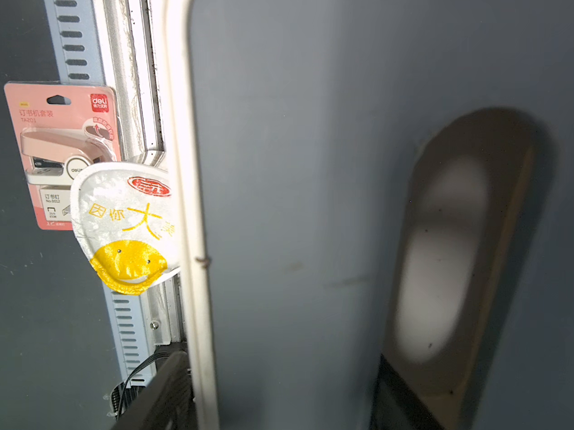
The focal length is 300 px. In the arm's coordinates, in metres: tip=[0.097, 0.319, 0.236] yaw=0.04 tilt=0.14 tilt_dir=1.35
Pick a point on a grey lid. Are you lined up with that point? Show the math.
Grey lid: at (304, 157)
Where the gripper would land: (274, 369)
Error right in the picture ≈ 0.005 m
Error up in the picture ≈ 0.066 m
Picture right, in the arm's axes = (cos(yaw), sin(yaw)) = (cos(0.04), sin(0.04)) = (0.999, 0.040)
Picture up, in the arm's axes = (-sin(yaw), cos(yaw)) = (-0.040, 0.999)
Move = error right × picture right + error up × picture up = 0.005 × (0.999, 0.040) + 0.066 × (-0.040, 0.999) = (0.002, 0.066) m
New position = tip + move = (0.097, 0.319) + (0.002, 0.066) = (0.099, 0.385) m
Distance to move = √(0.002² + 0.066²) = 0.066 m
Lined up (within 0.02 m)? 0.066 ≥ 0.02, so no
